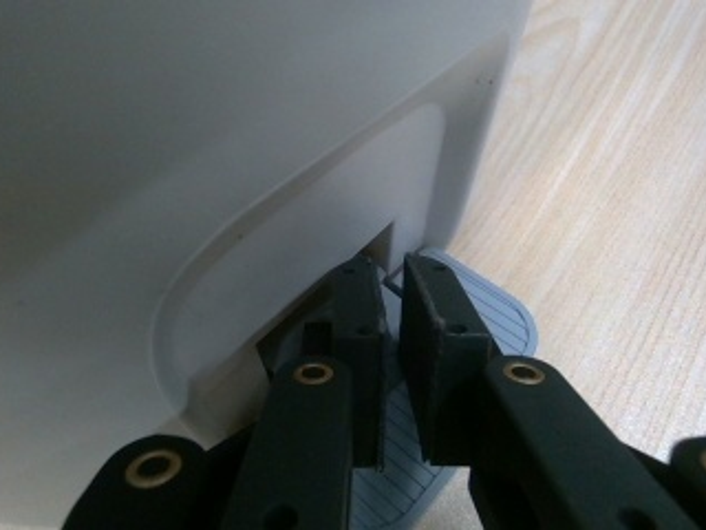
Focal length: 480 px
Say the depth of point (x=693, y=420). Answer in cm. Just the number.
11
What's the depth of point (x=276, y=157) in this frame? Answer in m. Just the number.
0.06
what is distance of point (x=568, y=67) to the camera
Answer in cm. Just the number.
20
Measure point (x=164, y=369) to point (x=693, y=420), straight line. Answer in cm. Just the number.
12
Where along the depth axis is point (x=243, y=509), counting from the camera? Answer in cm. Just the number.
5
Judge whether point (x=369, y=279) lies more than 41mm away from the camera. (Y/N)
Y
